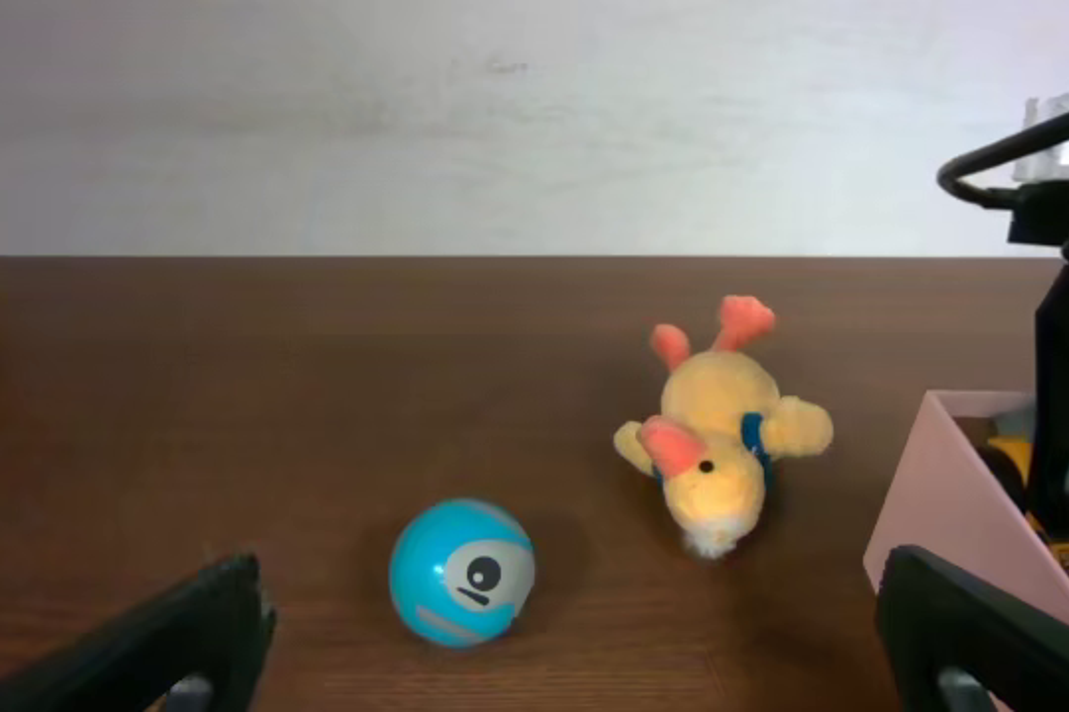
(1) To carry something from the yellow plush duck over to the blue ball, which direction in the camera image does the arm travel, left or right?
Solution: Left.
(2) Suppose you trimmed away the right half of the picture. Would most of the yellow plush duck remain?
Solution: No.
